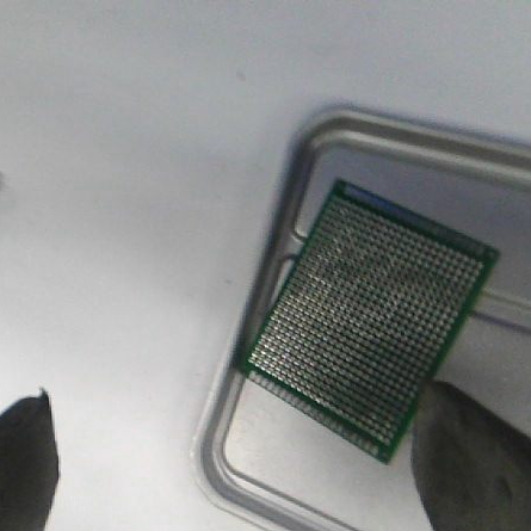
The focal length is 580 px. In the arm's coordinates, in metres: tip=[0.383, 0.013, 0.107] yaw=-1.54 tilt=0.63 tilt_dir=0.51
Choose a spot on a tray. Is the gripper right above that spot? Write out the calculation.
Tray: at (530, 352)
Where the gripper would land: (315, 411)
Gap right in the image ~ 0.068 m
Gap up in the image ~ 0.017 m
Image right, in the arm's axes = (cos(yaw), sin(yaw)) = (cos(-1.54), sin(-1.54)) = (0.031, -1.000)
Image up, in the arm's axes = (-sin(yaw), cos(yaw)) = (1.000, 0.031)
Move = gap right * image right + gap up * image up = 0.068 * (0.031, -1.000) + 0.017 * (1.000, 0.031) = (0.019, -0.067) m
New position = tip + move = (0.383, 0.013) + (0.019, -0.067) = (0.402, -0.054) m
Length of the move = sqrt(0.019**2 + (-0.067)**2) = 0.070 m
Lined up (within 0.02 m)? 0.070 >= 0.02, so no
